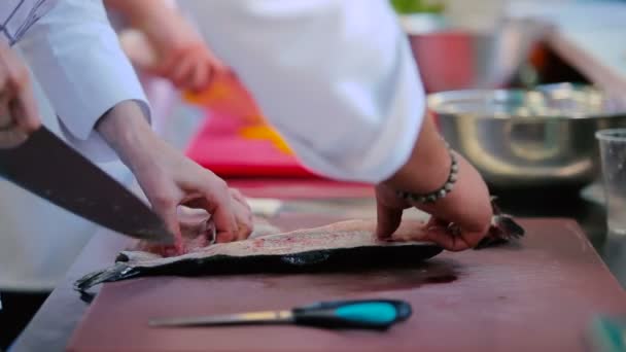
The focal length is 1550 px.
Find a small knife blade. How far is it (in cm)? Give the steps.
Pixel: (228, 319)
Endpoints: (148, 323), (292, 316)
Span in the image = √((292 - 148)² + (323 - 316)²) = 144 px
Real span ≈ 11.4 cm
Depth = focal length · real span / span in the image = 1550 · 11.4 / 144 = 122.7 cm
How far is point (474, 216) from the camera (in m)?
1.338
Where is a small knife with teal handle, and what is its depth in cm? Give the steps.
Pixel: (312, 316)
Endpoints: (149, 322), (411, 312)
Span in the image = √((411 - 149)² + (322 - 312)²) = 262 px
Real span ≈ 20.7 cm
Depth = focal length · real span / span in the image = 1550 · 20.7 / 262 = 122.5 cm
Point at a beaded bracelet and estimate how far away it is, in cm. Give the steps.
Pixel: (441, 189)
Endpoints: (412, 201), (457, 167)
Span in the image = √((457 - 412)² + (201 - 167)²) = 56 px
Real span ≈ 4.7 cm
Depth = focal length · real span / span in the image = 1550 · 4.7 / 56 = 130.1 cm
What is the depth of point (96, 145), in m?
1.554
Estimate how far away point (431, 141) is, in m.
1.262
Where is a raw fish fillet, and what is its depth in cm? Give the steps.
Pixel: (288, 252)
Endpoints: (75, 283), (520, 231)
Span in the image = √((520 - 75)² + (283 - 231)²) = 448 px
Real span ≈ 40.2 cm
Depth = focal length · real span / span in the image = 1550 · 40.2 / 448 = 139.1 cm
